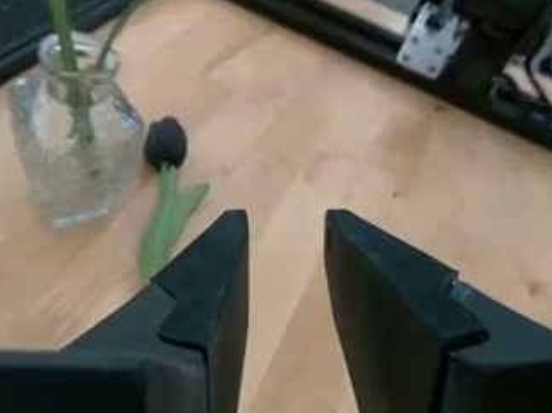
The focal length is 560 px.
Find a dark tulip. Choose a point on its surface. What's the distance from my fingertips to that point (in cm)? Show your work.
Where the fingertips would meet: pixel (287, 244), depth ≈ 11.0 cm
Dark tulip: pixel (165, 143), depth ≈ 42.8 cm
Forward = object depth - fingertip depth = 42.8 - 11.0 = 31.8 cm
Right of the fingertips ≈ -6.4 cm
Down from the fingertips ≈ -2.3 cm
Total distance = √(forward² + right² + down²) = √(31.8² + (-6.4)² + (-2.3)²) = 32.5 cm
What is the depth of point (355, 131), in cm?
54.3
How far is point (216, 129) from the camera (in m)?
0.495
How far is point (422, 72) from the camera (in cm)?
62.4
